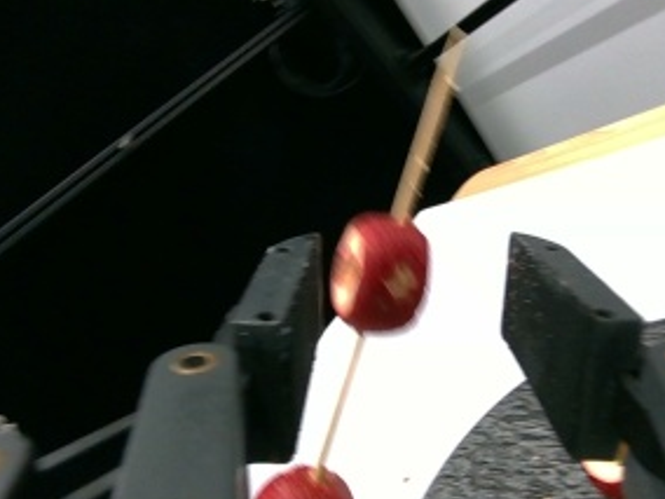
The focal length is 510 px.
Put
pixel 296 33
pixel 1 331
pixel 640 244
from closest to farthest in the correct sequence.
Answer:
1. pixel 640 244
2. pixel 1 331
3. pixel 296 33

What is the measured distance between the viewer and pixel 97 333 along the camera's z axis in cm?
113.8

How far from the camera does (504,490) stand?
0.681 ft

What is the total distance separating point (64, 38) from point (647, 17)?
1345 millimetres

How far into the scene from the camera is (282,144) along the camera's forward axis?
4.439 feet

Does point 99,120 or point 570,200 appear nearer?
point 570,200

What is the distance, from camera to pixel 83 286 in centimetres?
113.2

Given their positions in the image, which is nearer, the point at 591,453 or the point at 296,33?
the point at 591,453

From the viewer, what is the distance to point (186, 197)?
123.7cm

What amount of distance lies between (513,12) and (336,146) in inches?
24.33

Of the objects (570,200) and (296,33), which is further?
(296,33)

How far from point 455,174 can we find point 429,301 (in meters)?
1.15

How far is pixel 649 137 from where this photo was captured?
375 millimetres

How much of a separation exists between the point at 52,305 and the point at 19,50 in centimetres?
53.7

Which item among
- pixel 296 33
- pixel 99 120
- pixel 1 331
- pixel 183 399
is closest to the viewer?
pixel 183 399

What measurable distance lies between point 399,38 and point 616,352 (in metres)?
1.48

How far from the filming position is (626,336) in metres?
0.07

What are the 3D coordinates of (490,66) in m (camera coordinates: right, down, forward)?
(0.487, -0.560, 1.515)

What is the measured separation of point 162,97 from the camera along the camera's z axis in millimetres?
1223

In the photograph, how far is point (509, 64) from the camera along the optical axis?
4.823ft

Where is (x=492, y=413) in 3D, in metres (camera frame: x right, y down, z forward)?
(0.076, 0.077, 0.235)

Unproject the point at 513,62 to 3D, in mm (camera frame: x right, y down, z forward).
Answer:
(539, -555, 1456)

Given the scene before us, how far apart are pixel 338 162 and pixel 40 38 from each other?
73.3 centimetres
